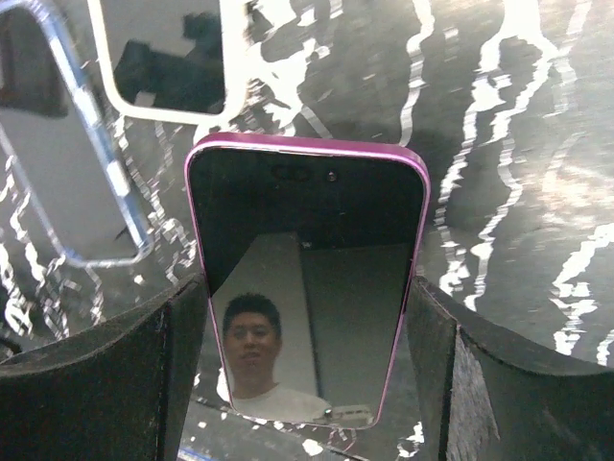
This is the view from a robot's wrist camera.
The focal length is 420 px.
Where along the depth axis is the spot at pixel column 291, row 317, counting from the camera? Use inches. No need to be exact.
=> 6
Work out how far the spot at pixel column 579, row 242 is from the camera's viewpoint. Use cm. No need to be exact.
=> 18
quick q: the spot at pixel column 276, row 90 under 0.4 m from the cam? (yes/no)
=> Yes.
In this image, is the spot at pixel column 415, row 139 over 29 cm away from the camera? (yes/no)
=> No.
